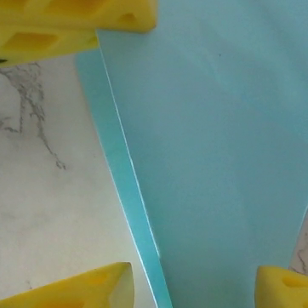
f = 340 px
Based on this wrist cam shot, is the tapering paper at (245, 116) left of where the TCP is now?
Nope.
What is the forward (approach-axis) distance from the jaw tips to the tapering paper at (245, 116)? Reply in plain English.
1.6 inches in the pointing direction.
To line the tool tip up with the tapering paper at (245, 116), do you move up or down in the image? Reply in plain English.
Go up to aim at the tapering paper at (245, 116).
